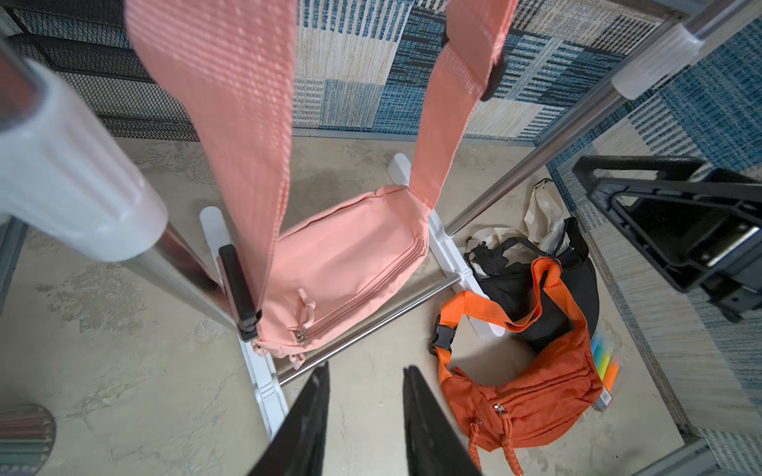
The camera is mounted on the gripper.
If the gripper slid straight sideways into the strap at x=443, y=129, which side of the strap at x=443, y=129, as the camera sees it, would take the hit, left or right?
left
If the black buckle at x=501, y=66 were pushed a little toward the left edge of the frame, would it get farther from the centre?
no
